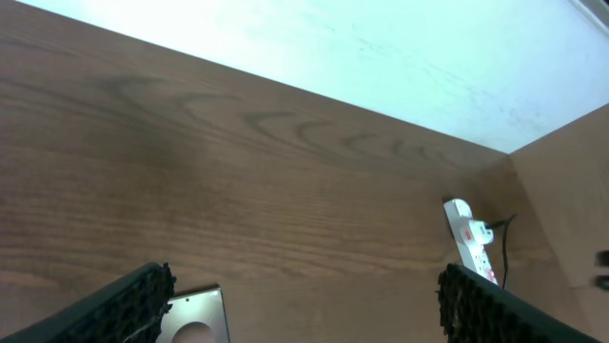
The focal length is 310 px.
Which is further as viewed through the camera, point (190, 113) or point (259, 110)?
point (259, 110)

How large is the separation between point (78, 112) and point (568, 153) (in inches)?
44.14

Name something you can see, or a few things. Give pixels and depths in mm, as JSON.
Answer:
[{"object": "light wall", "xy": [381, 48], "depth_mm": 542}]

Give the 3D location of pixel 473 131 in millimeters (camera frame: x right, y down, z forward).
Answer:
(457, -110, 846)

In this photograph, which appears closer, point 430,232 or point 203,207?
point 203,207

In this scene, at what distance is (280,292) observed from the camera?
401 mm

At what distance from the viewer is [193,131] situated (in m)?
0.442

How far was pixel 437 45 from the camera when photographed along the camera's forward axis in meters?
0.551

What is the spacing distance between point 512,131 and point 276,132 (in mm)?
723

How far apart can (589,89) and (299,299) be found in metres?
0.843

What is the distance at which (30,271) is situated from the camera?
286mm

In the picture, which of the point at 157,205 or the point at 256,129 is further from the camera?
the point at 256,129

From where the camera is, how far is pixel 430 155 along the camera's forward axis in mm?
744

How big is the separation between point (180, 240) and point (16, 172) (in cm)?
17.6

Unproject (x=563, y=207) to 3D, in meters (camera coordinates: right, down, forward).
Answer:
(0.710, 0.097, 0.847)

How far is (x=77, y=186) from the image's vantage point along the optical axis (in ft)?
1.102

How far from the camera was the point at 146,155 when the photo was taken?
1.281 ft

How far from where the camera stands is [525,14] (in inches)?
20.24
